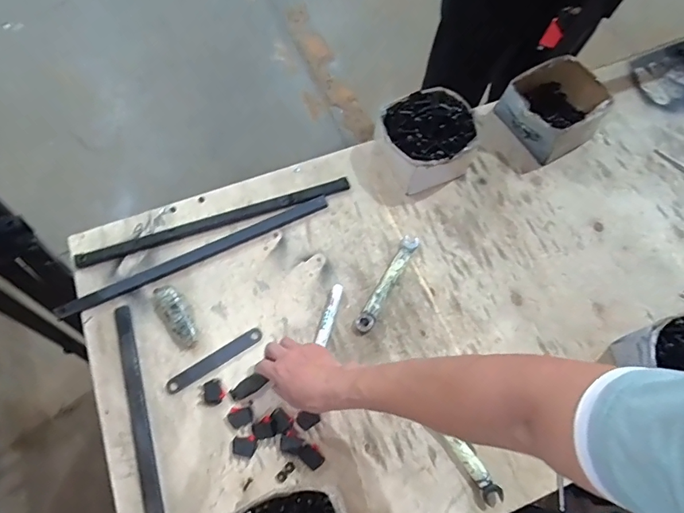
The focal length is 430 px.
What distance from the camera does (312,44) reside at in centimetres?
197.9

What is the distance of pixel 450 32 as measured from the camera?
114.5cm

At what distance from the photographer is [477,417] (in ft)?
1.199

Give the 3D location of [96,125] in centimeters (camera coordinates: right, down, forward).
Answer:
(-105.3, -56.1, 185.8)

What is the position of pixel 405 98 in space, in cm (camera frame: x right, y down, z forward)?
(10.8, -26.7, 73.6)

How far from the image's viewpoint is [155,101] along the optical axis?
1949 millimetres

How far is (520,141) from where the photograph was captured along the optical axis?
79.9cm

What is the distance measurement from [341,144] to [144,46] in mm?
1058

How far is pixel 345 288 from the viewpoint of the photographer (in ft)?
2.227

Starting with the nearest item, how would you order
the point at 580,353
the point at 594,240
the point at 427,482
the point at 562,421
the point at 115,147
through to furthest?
the point at 562,421
the point at 427,482
the point at 580,353
the point at 594,240
the point at 115,147

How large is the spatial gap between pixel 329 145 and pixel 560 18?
49.31 inches

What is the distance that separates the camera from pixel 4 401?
144.3 cm

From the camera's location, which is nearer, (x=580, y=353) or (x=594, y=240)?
(x=580, y=353)

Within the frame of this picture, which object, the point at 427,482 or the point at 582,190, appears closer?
the point at 427,482

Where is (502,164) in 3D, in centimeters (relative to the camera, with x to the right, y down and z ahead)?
(29.1, -16.7, 78.8)

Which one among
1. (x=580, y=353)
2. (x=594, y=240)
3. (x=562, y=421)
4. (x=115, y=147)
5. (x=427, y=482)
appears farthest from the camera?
(x=115, y=147)

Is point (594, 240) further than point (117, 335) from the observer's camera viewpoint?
Yes

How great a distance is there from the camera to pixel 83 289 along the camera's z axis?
2.266 feet

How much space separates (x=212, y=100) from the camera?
1994 millimetres

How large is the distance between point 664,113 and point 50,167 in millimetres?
2096

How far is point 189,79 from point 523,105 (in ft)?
5.601

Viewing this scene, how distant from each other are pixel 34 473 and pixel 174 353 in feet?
3.713

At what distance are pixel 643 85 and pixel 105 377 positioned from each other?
3.608ft
